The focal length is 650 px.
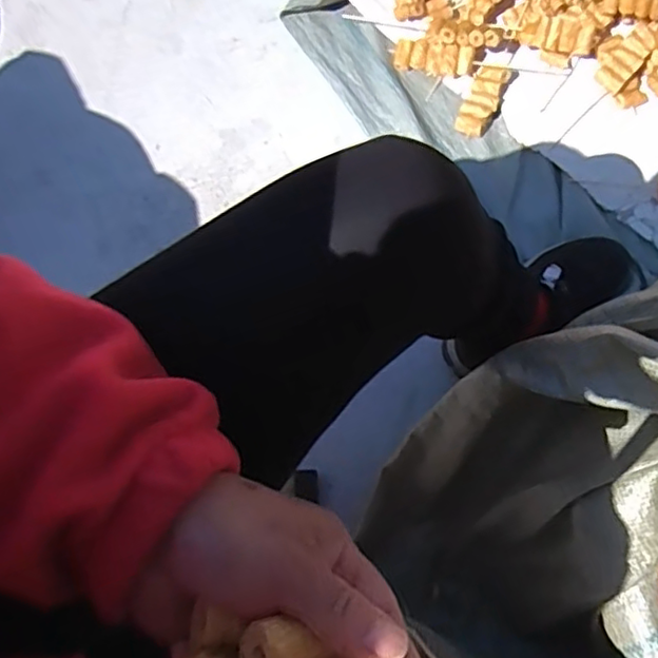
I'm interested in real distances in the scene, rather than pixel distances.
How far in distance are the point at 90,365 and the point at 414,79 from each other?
2.349ft

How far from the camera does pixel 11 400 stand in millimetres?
286

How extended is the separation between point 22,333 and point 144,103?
73.7 cm

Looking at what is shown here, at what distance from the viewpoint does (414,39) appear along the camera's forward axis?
90.2 centimetres

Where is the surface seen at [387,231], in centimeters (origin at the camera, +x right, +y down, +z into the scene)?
(3.4, -5.5, 35.4)

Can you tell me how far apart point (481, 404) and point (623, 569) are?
0.170m

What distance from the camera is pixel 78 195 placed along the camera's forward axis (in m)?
0.936

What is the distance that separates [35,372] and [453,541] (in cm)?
49.6

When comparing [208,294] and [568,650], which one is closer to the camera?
[208,294]

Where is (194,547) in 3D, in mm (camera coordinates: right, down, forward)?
(-51, 85, 279)

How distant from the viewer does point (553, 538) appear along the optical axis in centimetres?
56.2

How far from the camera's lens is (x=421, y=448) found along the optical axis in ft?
2.131

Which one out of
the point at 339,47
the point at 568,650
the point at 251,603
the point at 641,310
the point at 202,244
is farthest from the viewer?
the point at 339,47

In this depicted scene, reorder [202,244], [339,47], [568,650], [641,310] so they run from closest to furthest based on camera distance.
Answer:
[202,244] → [641,310] → [568,650] → [339,47]

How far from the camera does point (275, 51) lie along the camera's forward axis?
94.2 cm

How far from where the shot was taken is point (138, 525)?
0.923 feet

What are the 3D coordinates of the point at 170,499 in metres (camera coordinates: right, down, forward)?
(-0.061, 0.067, 0.281)

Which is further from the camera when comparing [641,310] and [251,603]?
[641,310]

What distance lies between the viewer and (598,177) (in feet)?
2.602

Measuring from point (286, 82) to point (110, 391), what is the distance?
0.713m

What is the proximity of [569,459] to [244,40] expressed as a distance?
0.749m

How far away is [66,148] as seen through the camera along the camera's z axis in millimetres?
949

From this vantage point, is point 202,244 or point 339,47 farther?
point 339,47
